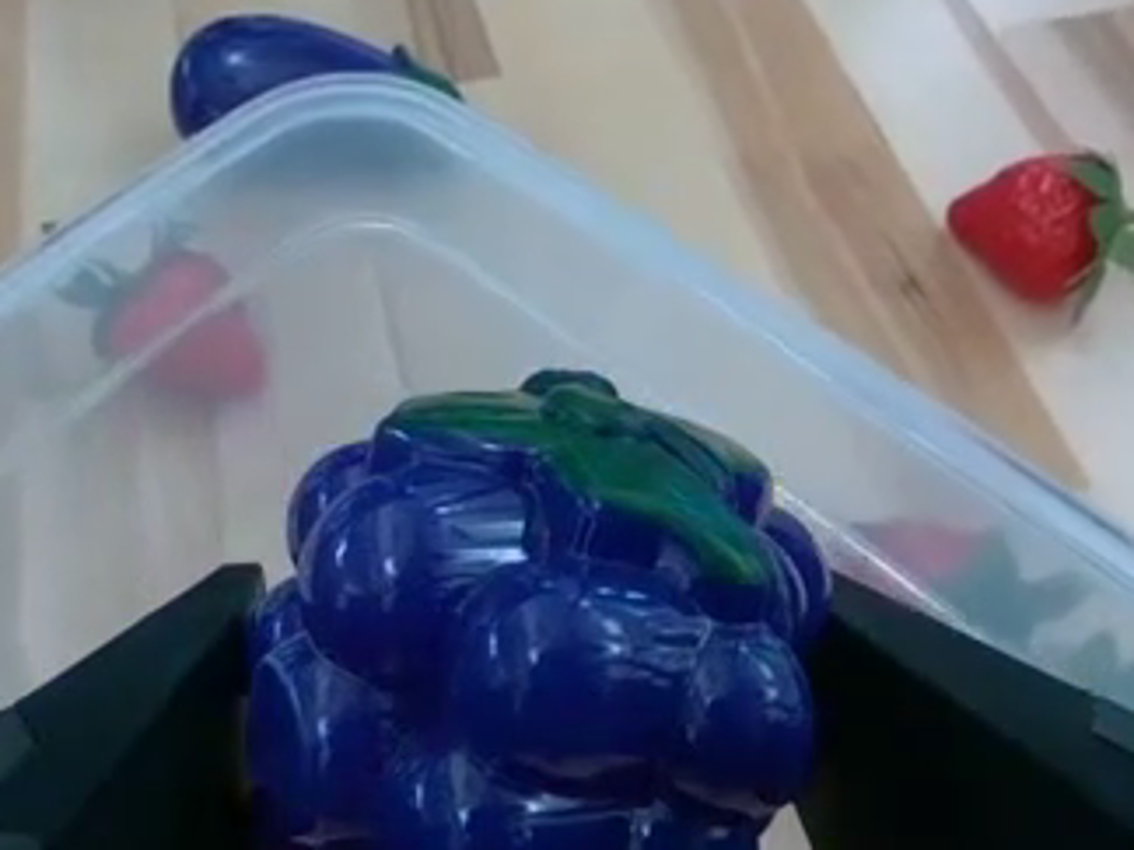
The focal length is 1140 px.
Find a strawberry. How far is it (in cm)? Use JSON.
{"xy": [1041, 222], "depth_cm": 24.1}
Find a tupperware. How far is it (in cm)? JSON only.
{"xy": [467, 229], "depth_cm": 19.1}
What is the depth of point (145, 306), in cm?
18.0
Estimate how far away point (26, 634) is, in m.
0.23
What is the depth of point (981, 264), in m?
0.26
